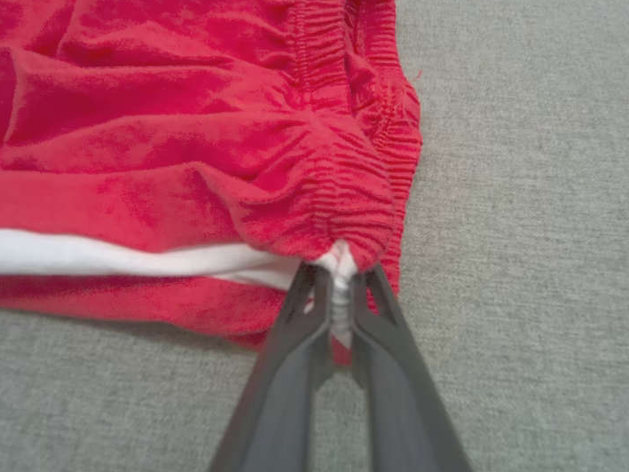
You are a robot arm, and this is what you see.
Between pixel (428, 347) and pixel (362, 35), the lens is nearest to pixel (428, 347).
The camera sees pixel (19, 300) at a depth of 123 mm.
With pixel (392, 383) set to zero depth, pixel (615, 239) sits at 67 mm.
The range from the camera to pixel (97, 372) is 116 mm.
From the viewpoint of this photo, pixel (218, 351) is 118 mm away.
Pixel (218, 351) lies at a distance from pixel (19, 300) of about 58 mm.
